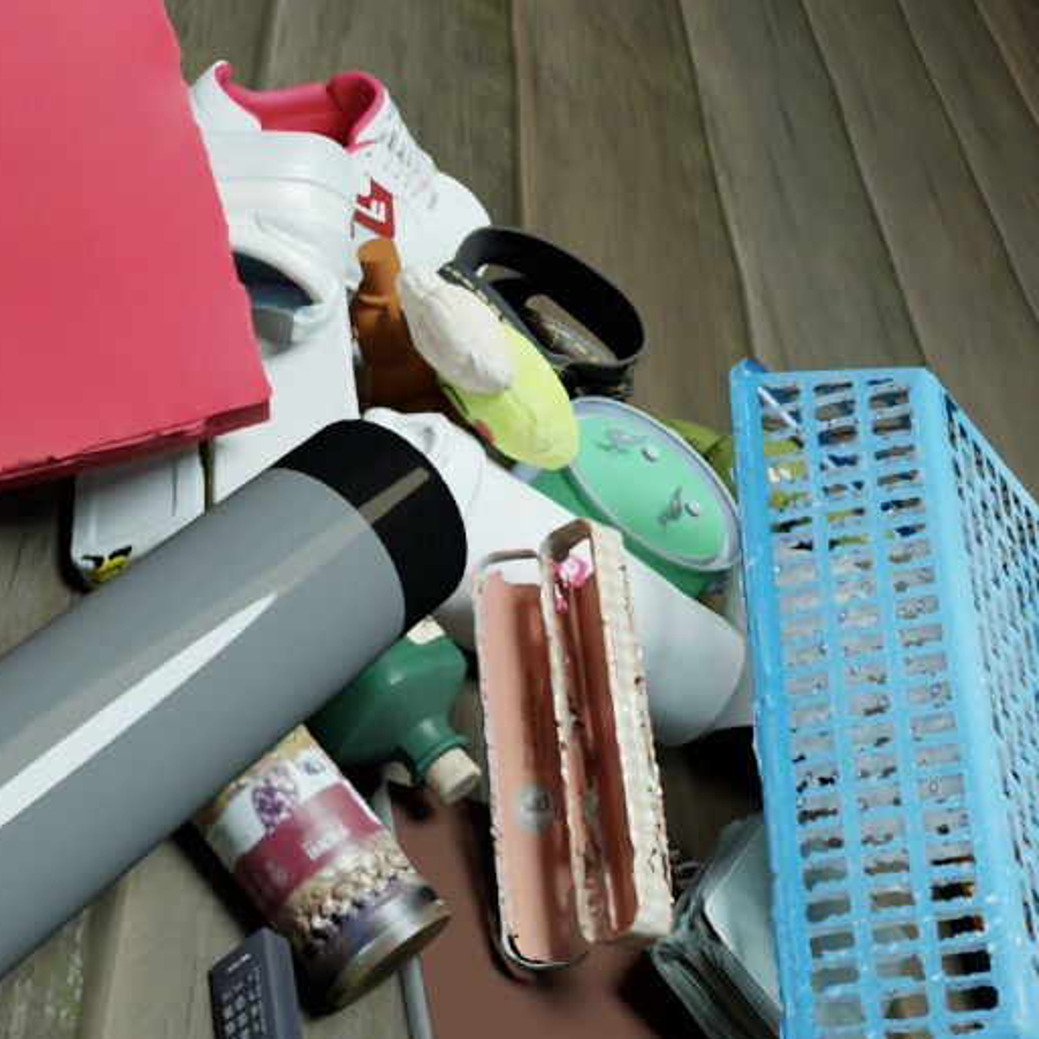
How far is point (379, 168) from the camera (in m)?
0.998
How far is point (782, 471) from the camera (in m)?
1.090
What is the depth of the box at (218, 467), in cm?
82.3
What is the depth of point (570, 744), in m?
0.742
